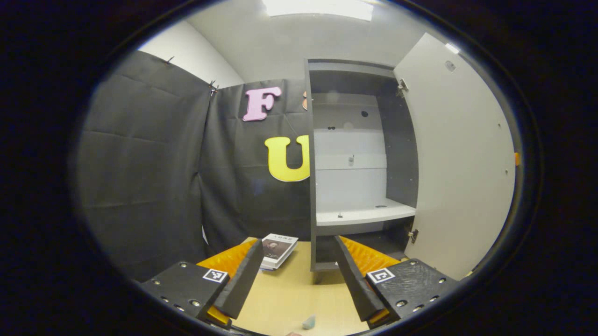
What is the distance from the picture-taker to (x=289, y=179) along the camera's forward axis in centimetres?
98.5

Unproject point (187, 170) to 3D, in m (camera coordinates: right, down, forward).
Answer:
(-0.790, 0.003, 0.866)

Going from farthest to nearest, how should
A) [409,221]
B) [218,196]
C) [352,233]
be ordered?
[218,196] → [352,233] → [409,221]

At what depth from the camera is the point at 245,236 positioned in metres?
0.990

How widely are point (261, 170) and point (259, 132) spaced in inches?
12.77

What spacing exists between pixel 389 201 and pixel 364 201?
132mm

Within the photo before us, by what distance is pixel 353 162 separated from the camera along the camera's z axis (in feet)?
2.339

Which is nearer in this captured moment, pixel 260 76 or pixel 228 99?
pixel 228 99

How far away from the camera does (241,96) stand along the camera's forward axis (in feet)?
3.598

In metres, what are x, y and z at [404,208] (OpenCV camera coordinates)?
(0.422, 0.172, 0.456)

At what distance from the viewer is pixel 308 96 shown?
1.456ft

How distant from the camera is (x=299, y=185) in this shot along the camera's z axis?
3.191 ft

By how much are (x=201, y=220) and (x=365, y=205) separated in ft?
3.695

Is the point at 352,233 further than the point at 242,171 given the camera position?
No

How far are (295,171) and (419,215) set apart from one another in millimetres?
779

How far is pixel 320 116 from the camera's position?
0.745 m

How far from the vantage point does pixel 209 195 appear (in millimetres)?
995
